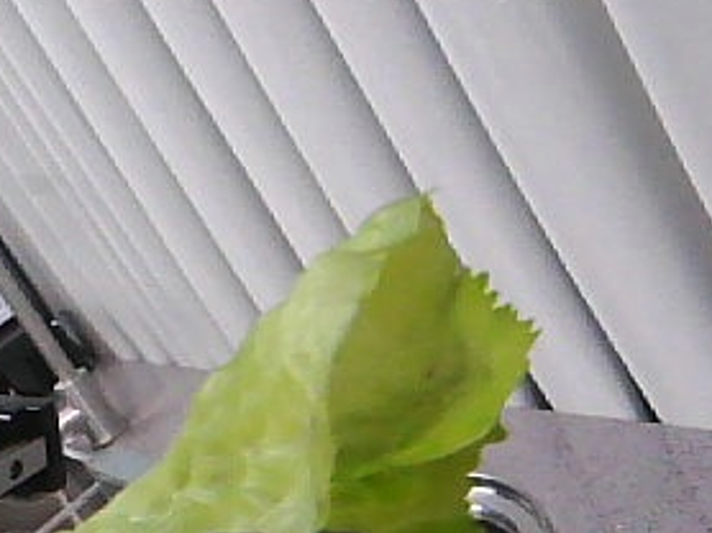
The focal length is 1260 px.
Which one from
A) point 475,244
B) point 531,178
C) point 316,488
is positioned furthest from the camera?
point 475,244

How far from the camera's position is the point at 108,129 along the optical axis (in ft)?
4.355

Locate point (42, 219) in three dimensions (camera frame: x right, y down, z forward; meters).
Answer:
(-0.408, -0.061, 1.642)

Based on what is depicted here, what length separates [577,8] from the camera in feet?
2.443

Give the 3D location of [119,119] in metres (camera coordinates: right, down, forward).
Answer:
(-0.244, -0.151, 1.305)

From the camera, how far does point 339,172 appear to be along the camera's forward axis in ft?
3.379

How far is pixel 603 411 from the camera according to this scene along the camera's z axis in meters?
0.943

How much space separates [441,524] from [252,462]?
2.3cm

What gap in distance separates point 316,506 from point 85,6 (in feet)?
3.652

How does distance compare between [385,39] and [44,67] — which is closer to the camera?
[385,39]

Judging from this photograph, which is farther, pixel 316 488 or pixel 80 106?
pixel 80 106

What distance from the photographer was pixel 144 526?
0.149 meters

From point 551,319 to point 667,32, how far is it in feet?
0.978

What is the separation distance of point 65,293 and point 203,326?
0.369 meters

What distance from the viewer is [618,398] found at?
91.9 centimetres

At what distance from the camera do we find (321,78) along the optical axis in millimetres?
983

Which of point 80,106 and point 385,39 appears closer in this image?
point 385,39

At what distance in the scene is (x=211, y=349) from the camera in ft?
4.927

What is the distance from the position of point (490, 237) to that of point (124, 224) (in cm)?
64.6

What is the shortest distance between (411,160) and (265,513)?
0.800 metres

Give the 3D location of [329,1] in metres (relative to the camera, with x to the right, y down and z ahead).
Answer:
(-0.019, -0.180, 0.873)

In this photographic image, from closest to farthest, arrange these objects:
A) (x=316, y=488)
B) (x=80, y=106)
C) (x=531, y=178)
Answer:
(x=316, y=488)
(x=531, y=178)
(x=80, y=106)

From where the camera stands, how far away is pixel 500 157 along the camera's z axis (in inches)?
34.36
